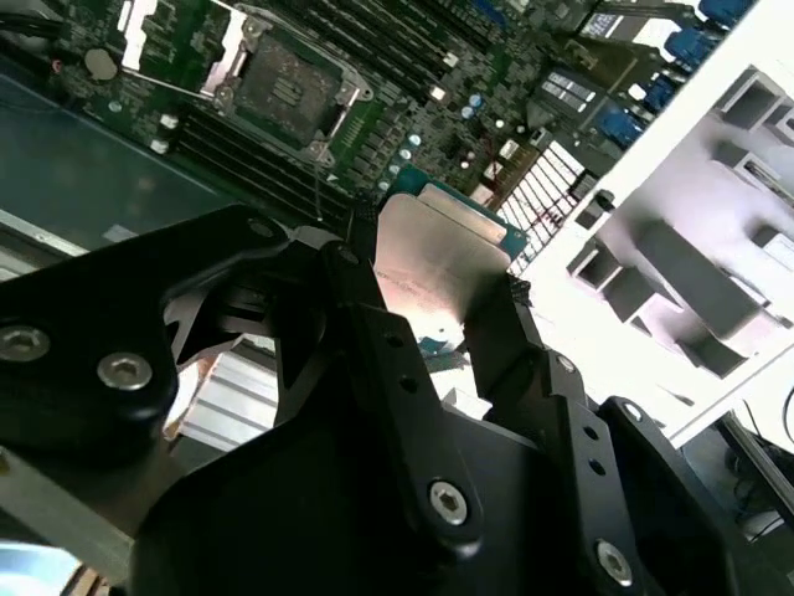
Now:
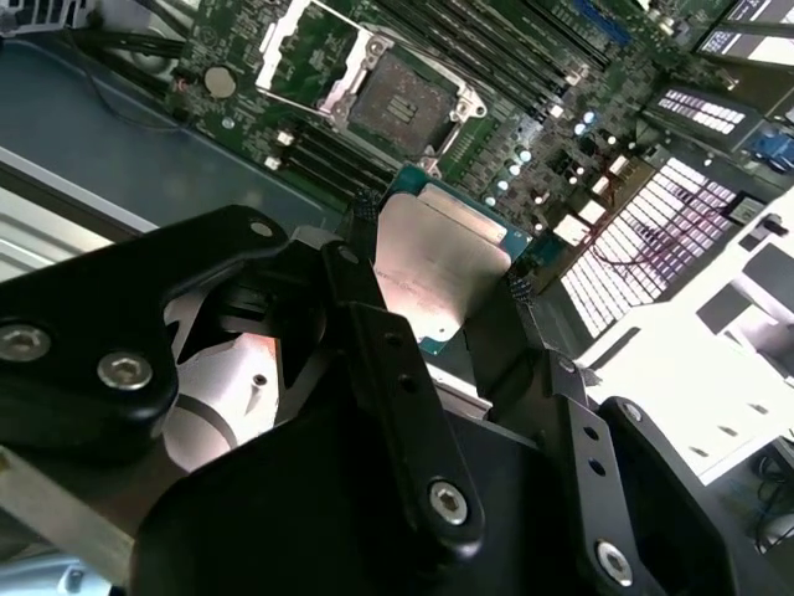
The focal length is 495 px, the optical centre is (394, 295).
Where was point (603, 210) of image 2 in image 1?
[492, 195]
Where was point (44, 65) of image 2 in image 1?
out of view
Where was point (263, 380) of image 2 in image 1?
hidden
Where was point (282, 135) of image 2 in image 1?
[164, 118]
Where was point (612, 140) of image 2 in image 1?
[500, 124]
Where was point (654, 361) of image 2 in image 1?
[574, 352]
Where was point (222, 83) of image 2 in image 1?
[103, 65]
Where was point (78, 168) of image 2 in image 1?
out of view
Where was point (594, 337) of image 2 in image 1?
hidden
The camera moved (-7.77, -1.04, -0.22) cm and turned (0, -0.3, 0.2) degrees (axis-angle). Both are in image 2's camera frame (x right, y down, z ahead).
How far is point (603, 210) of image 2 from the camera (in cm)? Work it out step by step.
Same point in image 1: (492, 195)
Lens distortion: small
Without the rotation = (492, 195) rotated by (0, 0.3, -0.2) degrees = (494, 195)
Parallax in x = 494 - 603 = -109 px
Pixels from centre = 494 - 394 = 100 px
Depth = (focal length · move right - pixels from centre · move ahead) / parallax = (495 · (-7.77) - 100 · (-0.22)) / (-109) = (-3846.15 - (-22)) / (-109) = -3824.15 / (-109) = 35.1 cm
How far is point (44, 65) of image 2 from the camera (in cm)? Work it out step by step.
Same point in image 1: out of view, so can't triangulate
Estimated depth ≈ 32.2 cm
